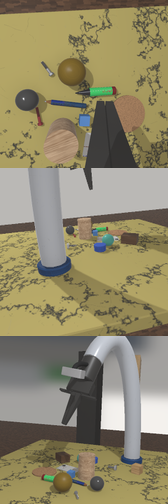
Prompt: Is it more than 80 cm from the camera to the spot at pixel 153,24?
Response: No.

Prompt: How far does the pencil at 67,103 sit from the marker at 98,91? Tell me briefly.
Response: The Euclidean distance from the marker at 98,91 to the pencil at 67,103 measures 7.3 cm.

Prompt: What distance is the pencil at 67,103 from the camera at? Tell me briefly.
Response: The pencil at 67,103 lies at roughly 31.7 cm from the camera.

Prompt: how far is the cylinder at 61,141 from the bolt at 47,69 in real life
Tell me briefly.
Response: From the bolt at 47,69 to the cylinder at 61,141 it is 14.8 cm.

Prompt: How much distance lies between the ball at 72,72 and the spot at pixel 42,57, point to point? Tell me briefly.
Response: Straight-line distance, the ball at 72,72 to the spot at pixel 42,57: 8.9 cm.

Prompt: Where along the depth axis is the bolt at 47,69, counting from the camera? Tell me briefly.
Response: The bolt at 47,69 has a depth from the camera of 31.4 cm.

